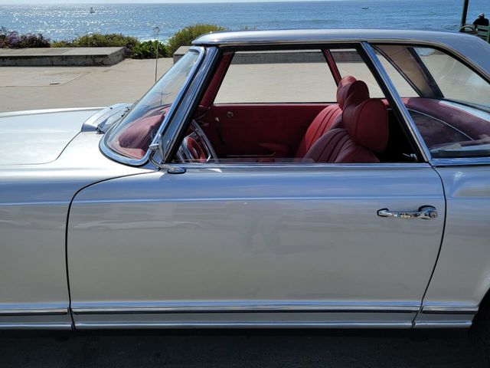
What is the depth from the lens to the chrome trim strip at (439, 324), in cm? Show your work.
Opposite edges: (414, 325), (471, 324)
Real size parallel to the image plane ≈ 19.6 cm
Size in the image = √((471 − 414)² + (325 − 324)²) = 57 px
Focal length ≈ 340 px
Depth = focal length × real size ÷ size in the image = 340 × 19.6 ÷ 57 = 116.9 cm
